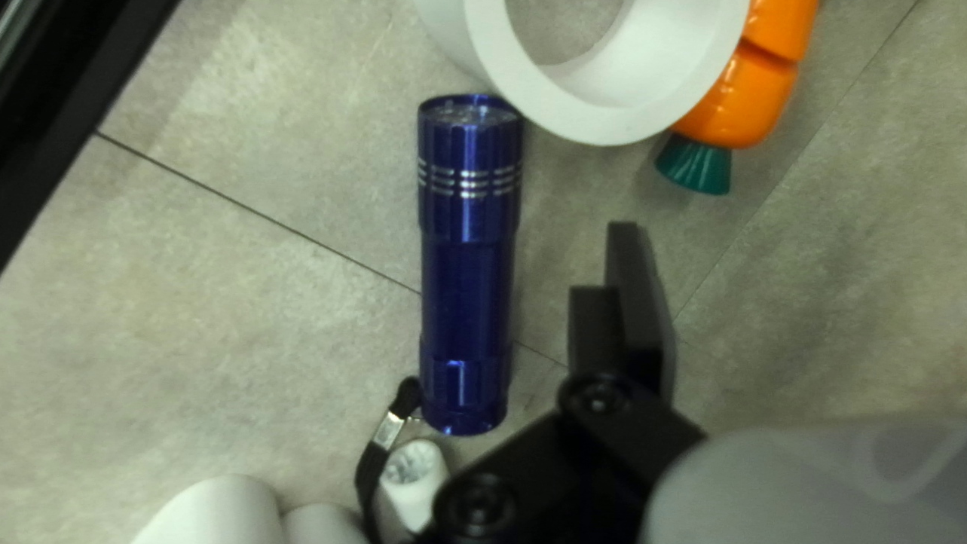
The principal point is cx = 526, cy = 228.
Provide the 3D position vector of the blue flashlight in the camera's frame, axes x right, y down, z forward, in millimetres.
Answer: (-15, 10, 195)
